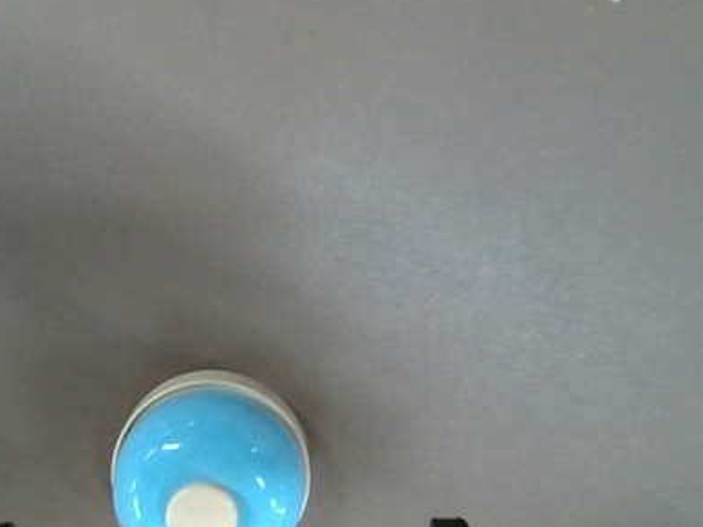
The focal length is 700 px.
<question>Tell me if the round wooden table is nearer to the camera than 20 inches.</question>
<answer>no round wooden table in this image</answer>
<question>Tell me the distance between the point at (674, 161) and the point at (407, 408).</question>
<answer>~4.6 inches</answer>
